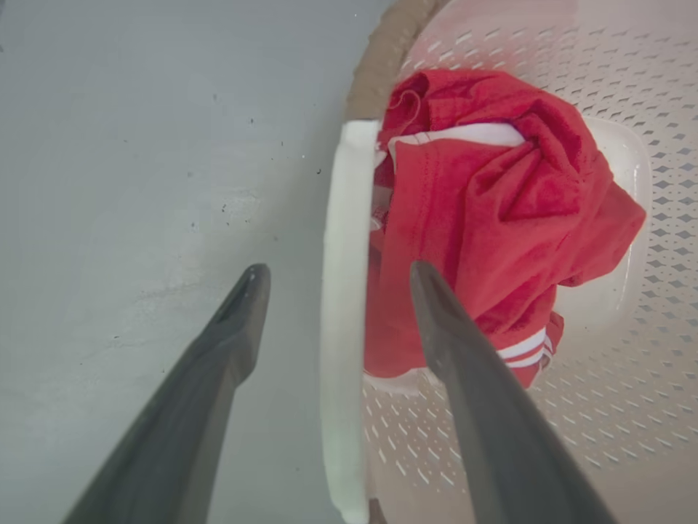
**Locate the garment and estimate the distance from the camera (cm).**
[489, 182], 16.7 cm

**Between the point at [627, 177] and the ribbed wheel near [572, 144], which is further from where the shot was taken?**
Not in this picture

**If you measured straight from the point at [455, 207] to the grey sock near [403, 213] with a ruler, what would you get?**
No grey sock in this image

